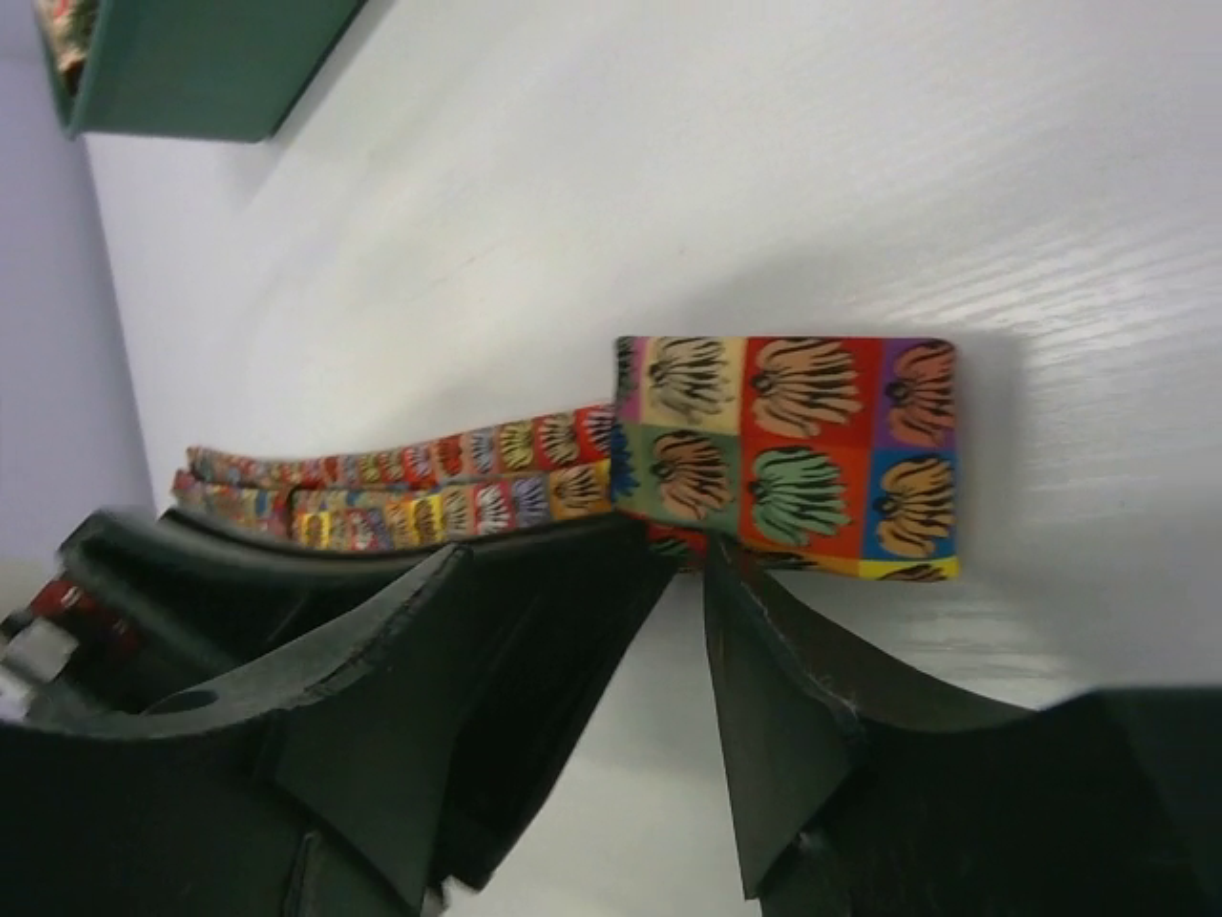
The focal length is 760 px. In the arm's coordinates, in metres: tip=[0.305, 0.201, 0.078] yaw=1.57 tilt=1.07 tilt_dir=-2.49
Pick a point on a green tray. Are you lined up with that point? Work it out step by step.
Green tray: pixel (176, 67)
Where the gripper would land, going straight down: (753, 527)
Gap right in the picture: about -0.239 m
Gap up in the picture: about 0.164 m
Picture right, in the arm's axes = (cos(yaw), sin(yaw)) = (cos(1.57), sin(1.57)) = (0.001, 1.000)
Picture up, in the arm's axes = (-sin(yaw), cos(yaw)) = (-1.000, 0.001)
Move = gap right * picture right + gap up * picture up = -0.239 * (0.001, 1.000) + 0.164 * (-1.000, 0.001) = (-0.164, -0.239) m
Goal = tip + move = (0.305, 0.201) + (-0.164, -0.239) = (0.141, -0.038) m
Distance to move = sqrt((-0.164)^2 + (-0.239)^2) = 0.290 m
Lined up (within 0.02 m)? 0.290 >= 0.02, so no
